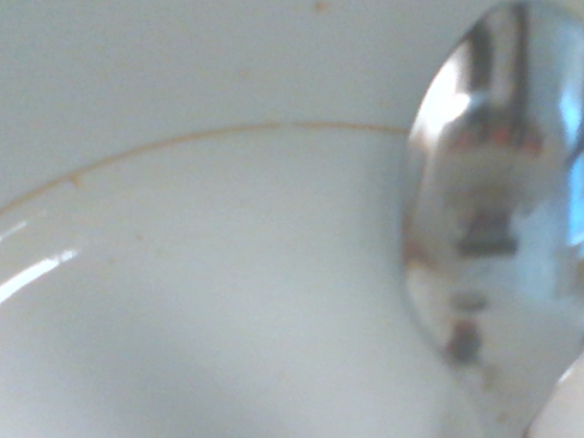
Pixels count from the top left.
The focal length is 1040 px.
[request] Could you work out the distance between the point at (427, 165) and the point at (507, 142) (cm)?
[reply] 1.2 centimeters.
[request] dist the point at (264, 136) to the point at (184, 385) (cm)?
[reply] 4.0 centimeters.
[request] How far does the camera sit from the point at (184, 385) (cm)?
[reply] 15.5 centimeters.
[request] What depth would a depth sensor at the camera report for the point at (516, 245) (cm)?
[reply] 14.7 centimeters.
